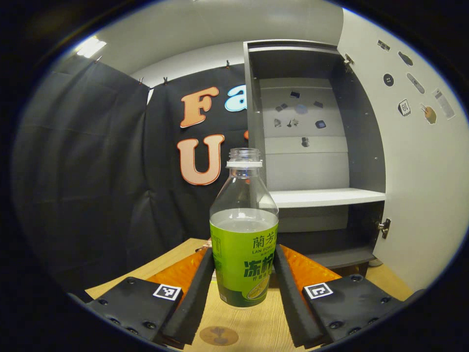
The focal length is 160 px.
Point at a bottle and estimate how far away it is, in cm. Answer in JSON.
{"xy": [244, 234], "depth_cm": 10.6}
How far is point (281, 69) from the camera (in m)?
0.54
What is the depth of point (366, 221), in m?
0.40
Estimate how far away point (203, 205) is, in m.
0.89
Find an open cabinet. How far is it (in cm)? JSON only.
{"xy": [316, 146], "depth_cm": 58.8}
